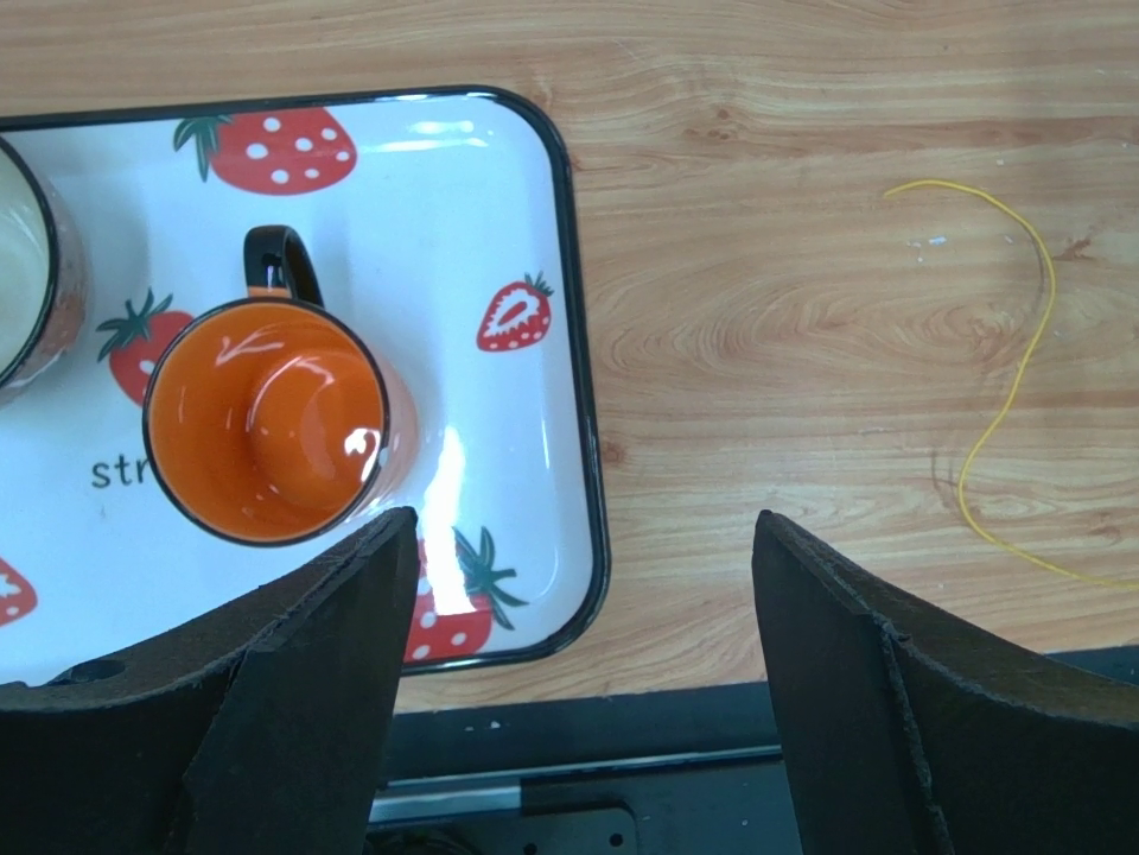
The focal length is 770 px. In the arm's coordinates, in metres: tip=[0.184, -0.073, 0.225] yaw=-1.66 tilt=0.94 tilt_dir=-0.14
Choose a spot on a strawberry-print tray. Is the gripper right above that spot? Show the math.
Strawberry-print tray: at (17, 559)
Where the gripper would land: (558, 503)
Gap right in the picture: about -0.247 m
Gap up in the picture: about -0.029 m
Picture right, in the arm's axes = (cos(yaw), sin(yaw)) = (cos(-1.66), sin(-1.66)) = (-0.089, -0.996)
Picture up, in the arm's axes = (-sin(yaw), cos(yaw)) = (0.996, -0.089)
Move = gap right * picture right + gap up * picture up = -0.247 * (-0.089, -0.996) + (-0.029) * (0.996, -0.089) = (-0.007, 0.249) m
Goal = tip + move = (0.184, -0.073) + (-0.007, 0.249) = (0.177, 0.176) m
Distance to move = sqrt((-0.007)^2 + 0.249^2) = 0.249 m
Lined up (within 0.02 m)? 0.249 >= 0.02, so no
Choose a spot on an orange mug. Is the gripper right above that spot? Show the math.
Orange mug: at (275, 411)
Where the gripper would land: (558, 503)
Gap right in the picture: about -0.130 m
Gap up in the picture: about 0.041 m
Picture right, in the arm's axes = (cos(yaw), sin(yaw)) = (cos(-1.66), sin(-1.66)) = (-0.089, -0.996)
Picture up, in the arm's axes = (-sin(yaw), cos(yaw)) = (0.996, -0.089)
Move = gap right * picture right + gap up * picture up = -0.130 * (-0.089, -0.996) + 0.041 * (0.996, -0.089) = (0.052, 0.126) m
Goal = tip + move = (0.184, -0.073) + (0.052, 0.126) = (0.236, 0.053) m
Distance to move = sqrt(0.052^2 + 0.126^2) = 0.136 m
Lined up (within 0.02 m)? 0.136 >= 0.02, so no
